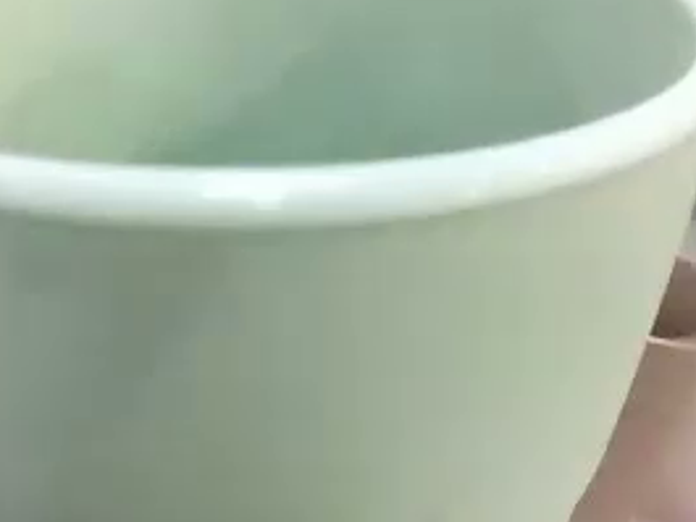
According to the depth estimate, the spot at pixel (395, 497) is 0.06 m from the camera.
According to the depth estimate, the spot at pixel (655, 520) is 0.53 m from the camera.
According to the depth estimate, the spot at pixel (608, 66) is 0.09 m from the camera.
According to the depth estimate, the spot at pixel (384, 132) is 0.11 m from the camera.
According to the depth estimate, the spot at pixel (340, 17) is 0.11 m from the camera.
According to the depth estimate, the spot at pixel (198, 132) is 0.12 m from the camera.
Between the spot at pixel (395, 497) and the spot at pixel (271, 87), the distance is 0.07 m.
